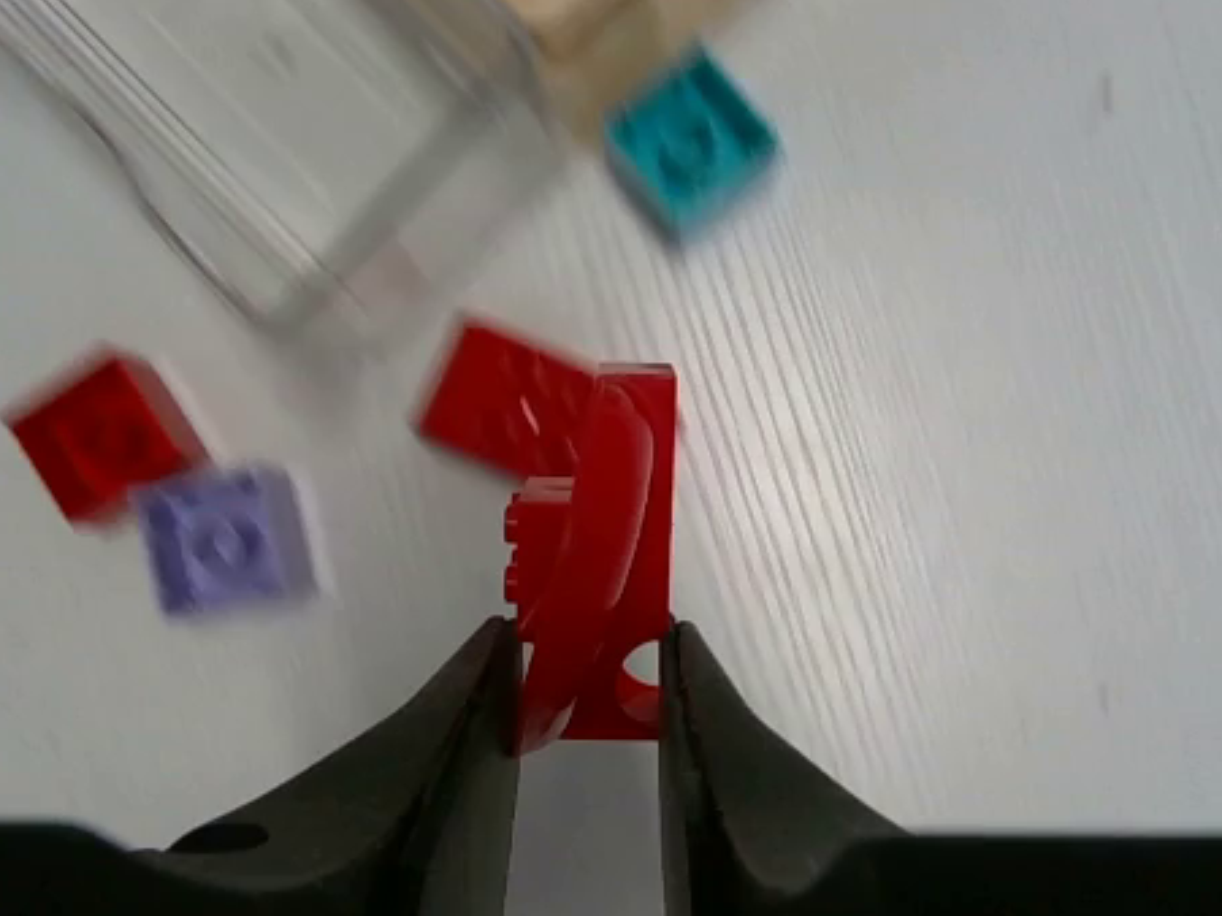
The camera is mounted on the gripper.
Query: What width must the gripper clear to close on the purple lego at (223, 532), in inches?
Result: 1.4 inches
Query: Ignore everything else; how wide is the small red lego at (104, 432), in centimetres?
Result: 3.7 centimetres
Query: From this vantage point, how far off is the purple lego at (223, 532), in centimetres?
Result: 25.9 centimetres
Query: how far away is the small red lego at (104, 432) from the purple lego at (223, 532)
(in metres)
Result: 0.039 metres
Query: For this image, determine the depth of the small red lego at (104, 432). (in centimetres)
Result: 26.1 centimetres
